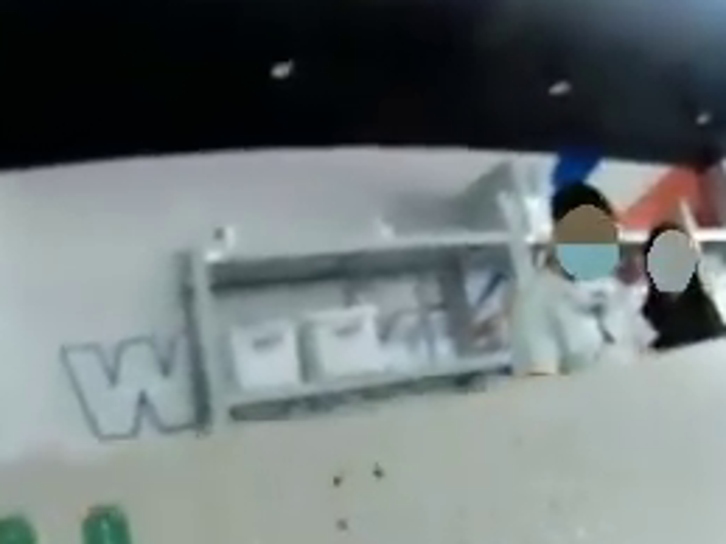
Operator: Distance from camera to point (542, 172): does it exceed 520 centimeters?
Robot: no
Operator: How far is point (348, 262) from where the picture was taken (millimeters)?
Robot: approx. 2704 millimeters
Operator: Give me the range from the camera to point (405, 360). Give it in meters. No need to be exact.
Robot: approx. 3.09 meters
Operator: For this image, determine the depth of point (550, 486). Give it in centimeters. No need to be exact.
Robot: approx. 37 centimeters
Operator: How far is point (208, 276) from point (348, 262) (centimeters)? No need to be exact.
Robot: approx. 67 centimeters
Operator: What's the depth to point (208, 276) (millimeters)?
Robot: approx. 2316 millimeters
